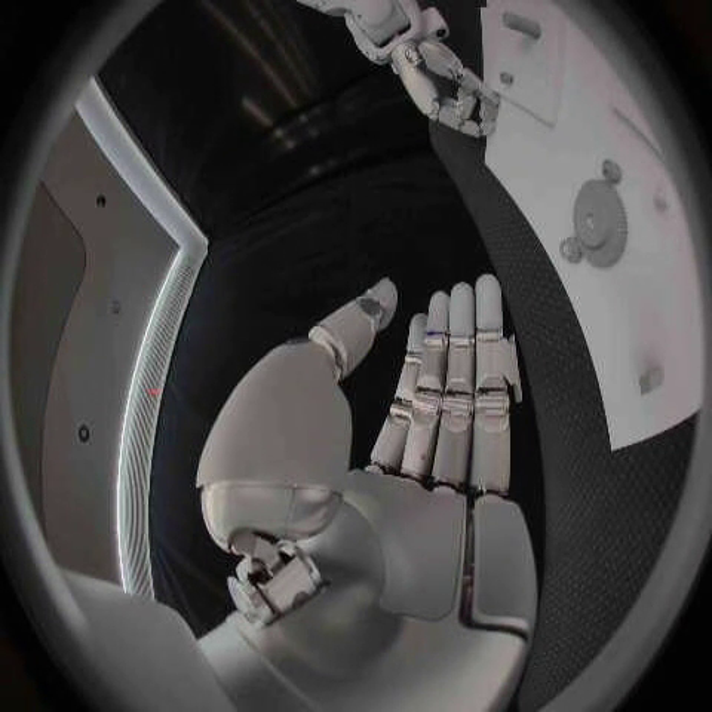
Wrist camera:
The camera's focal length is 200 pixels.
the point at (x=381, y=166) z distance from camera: 100 centimeters
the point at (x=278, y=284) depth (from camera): 95 centimeters
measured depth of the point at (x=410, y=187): 88 centimeters
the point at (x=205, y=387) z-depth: 89 centimeters
